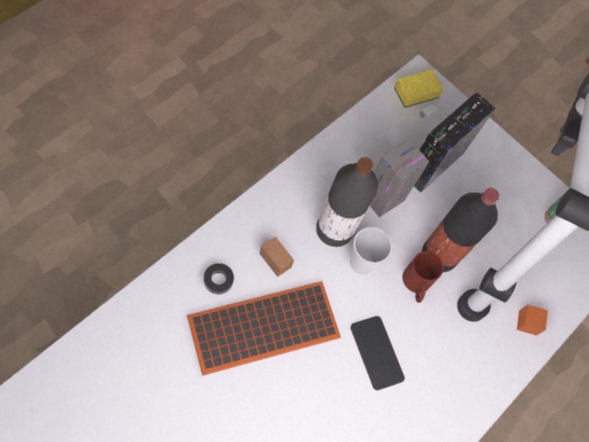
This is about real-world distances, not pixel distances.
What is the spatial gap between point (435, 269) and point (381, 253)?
126 millimetres

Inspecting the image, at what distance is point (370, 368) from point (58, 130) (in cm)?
138.7

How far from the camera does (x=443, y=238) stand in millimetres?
1528

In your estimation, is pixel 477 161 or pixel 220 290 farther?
pixel 477 161

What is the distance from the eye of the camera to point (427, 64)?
1881 mm

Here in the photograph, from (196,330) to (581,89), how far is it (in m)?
0.884

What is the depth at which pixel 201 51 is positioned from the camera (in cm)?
256.2

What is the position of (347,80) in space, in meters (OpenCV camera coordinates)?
(0.189, -0.502, 2.596)

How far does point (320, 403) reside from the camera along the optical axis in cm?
148.7

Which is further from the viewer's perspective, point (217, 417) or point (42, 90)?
point (42, 90)

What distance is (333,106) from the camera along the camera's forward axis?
8.343 feet

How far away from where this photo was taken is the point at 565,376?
7.386 feet

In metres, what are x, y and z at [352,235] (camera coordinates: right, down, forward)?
(0.127, 0.031, 1.600)

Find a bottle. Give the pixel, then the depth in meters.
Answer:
(463,227), 1.442 meters

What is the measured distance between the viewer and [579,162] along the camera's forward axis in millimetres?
1232

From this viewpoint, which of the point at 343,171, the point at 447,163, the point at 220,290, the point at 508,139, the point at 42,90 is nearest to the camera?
the point at 343,171

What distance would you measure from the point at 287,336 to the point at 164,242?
0.849 metres

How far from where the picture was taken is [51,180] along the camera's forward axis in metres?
2.284
